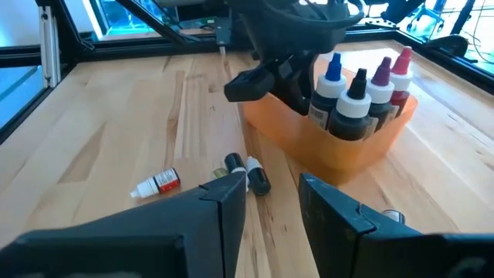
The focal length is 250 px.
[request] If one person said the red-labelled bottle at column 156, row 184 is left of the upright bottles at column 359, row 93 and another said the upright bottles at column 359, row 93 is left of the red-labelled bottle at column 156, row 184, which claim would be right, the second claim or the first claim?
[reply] the first claim
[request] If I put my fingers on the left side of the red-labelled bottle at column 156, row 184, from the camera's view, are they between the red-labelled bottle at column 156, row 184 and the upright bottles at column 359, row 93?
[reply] no
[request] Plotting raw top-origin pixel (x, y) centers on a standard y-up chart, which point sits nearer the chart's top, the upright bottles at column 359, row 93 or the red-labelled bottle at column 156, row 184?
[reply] the red-labelled bottle
